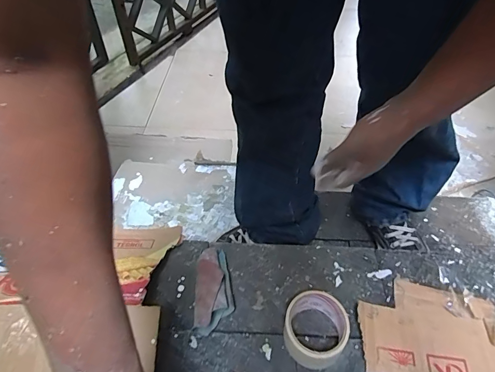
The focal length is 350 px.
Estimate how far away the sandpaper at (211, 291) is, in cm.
55.4
